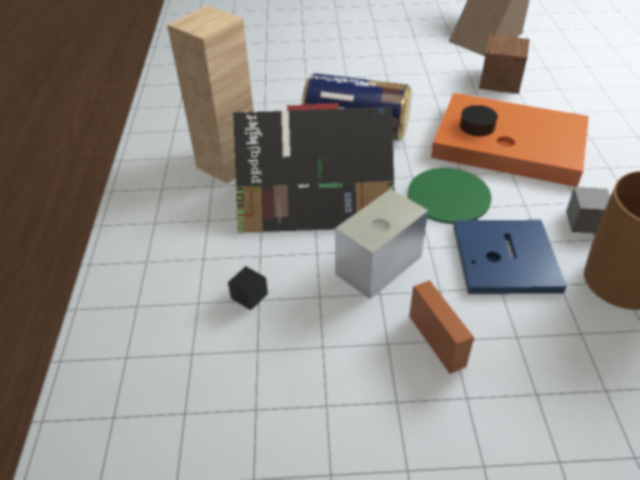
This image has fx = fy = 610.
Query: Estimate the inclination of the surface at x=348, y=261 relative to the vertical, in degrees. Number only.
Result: 0
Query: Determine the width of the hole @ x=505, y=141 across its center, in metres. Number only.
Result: 0.02
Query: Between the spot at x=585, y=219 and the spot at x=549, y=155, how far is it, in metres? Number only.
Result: 0.10
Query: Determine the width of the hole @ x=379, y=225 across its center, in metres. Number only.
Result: 0.02
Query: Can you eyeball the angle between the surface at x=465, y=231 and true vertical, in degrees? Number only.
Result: 90
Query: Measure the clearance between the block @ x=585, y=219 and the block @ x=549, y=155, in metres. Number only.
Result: 0.04
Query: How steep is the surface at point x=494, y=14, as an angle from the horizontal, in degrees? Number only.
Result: 58
